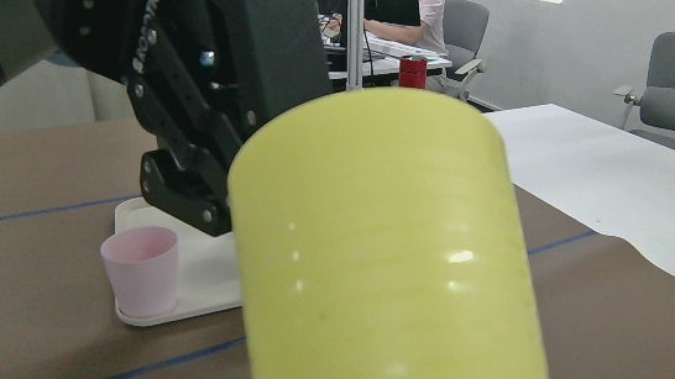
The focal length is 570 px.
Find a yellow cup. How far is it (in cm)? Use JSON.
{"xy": [391, 321], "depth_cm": 11.5}
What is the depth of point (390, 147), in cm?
12.8
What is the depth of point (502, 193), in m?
0.14
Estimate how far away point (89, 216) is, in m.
0.82
